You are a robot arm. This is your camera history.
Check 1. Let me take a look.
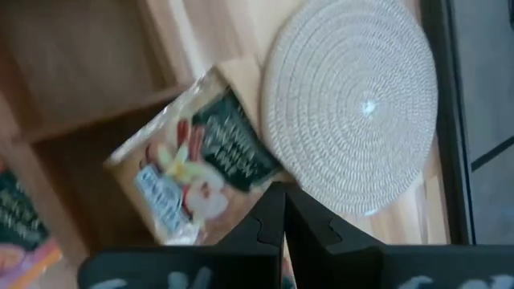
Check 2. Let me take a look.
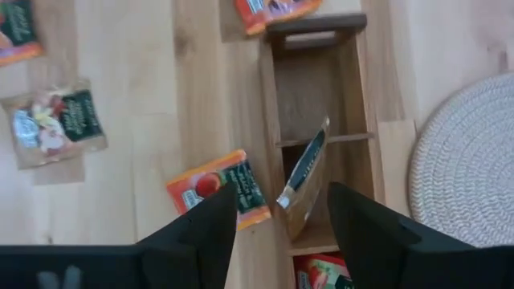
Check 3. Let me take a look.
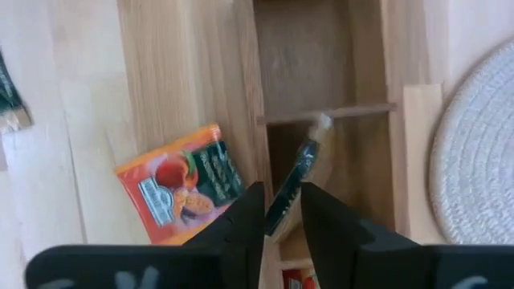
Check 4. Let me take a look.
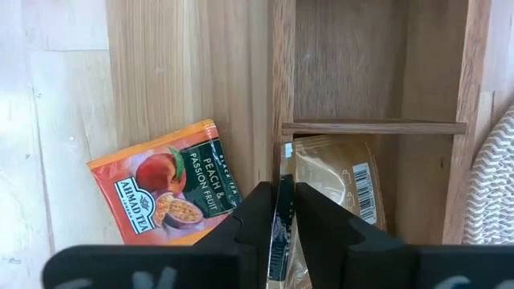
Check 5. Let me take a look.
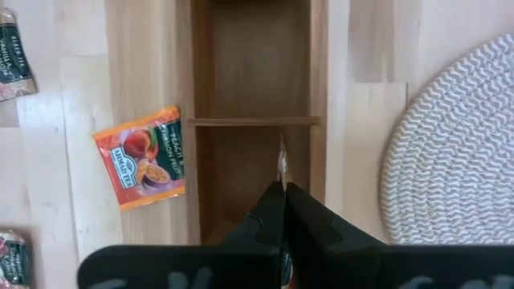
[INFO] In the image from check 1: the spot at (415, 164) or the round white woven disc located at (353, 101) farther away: The spot at (415, 164).
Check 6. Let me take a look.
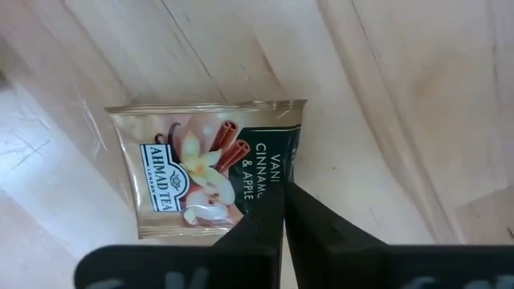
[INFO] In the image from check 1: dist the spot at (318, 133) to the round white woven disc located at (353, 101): 44 millimetres.
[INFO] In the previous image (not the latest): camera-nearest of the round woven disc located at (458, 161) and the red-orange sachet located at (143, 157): The round woven disc.
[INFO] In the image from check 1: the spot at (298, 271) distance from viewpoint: 81 millimetres.
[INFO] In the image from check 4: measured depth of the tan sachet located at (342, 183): 121 millimetres.
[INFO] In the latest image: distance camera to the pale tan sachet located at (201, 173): 105 millimetres.
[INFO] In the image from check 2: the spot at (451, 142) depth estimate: 226 millimetres.
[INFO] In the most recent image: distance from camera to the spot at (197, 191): 108 millimetres.
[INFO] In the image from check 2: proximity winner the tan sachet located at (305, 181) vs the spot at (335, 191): The spot at (335, 191).
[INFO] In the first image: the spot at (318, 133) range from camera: 204 millimetres.
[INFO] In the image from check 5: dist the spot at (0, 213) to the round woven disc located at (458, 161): 364 millimetres.
